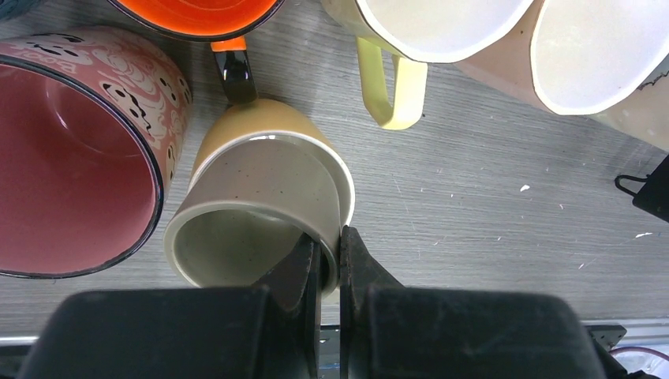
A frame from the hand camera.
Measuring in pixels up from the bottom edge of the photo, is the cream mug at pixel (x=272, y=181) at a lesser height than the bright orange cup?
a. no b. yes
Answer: b.
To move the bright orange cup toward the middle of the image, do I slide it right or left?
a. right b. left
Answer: a.
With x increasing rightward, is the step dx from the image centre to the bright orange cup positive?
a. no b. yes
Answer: a.
